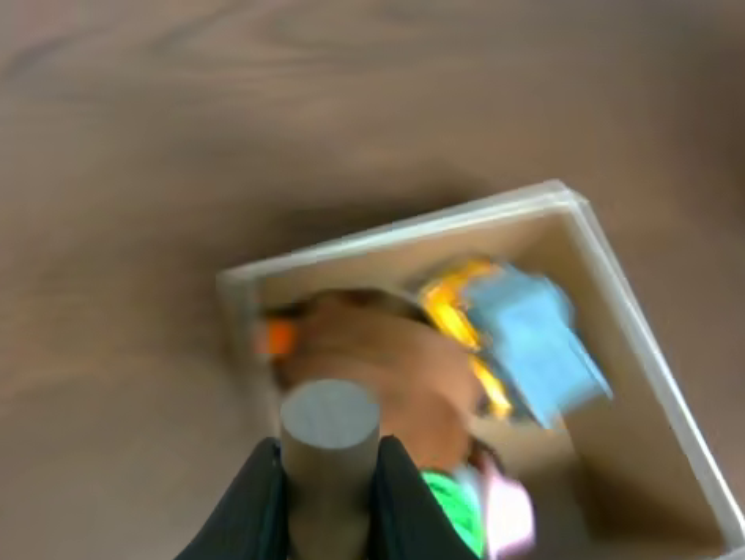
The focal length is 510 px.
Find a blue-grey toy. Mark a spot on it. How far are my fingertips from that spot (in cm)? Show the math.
Where the fingertips would meet: pixel (315, 466), depth: about 9.5 cm
Blue-grey toy: pixel (534, 341), depth: about 26.9 cm
Ahead = object depth - fingertip depth = 26.9 - 9.5 = 17.4 cm
Right of the fingertips: about 11.4 cm
Down from the fingertips: about -0.4 cm
Total distance = sqrt(ahead^2 + right^2 + down^2) = sqrt(17.4^2 + 11.4^2 + (-0.4)^2) = 20.8 cm
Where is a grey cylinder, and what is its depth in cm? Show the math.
Position in the image: (328, 429)
Edge pixels: (285, 474), (372, 474)
Apparent size = 372 - 285 = 87 px
Physical size: about 1.3 cm
Depth = focal length * physical size / apparent size = 510 * 1.3 / 87 = 7.6 cm
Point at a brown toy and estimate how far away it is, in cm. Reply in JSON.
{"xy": [385, 362], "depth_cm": 24.3}
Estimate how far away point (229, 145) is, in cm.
37.6
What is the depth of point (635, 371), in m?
0.249
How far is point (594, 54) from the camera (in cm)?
44.8
